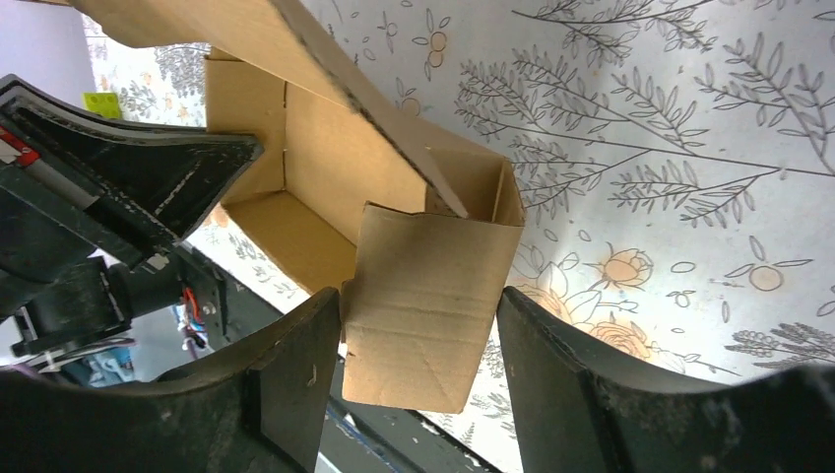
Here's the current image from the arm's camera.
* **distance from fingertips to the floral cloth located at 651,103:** 0.112 m
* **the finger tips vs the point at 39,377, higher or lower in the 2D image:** higher
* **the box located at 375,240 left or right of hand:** left
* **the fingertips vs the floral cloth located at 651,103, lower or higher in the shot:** lower
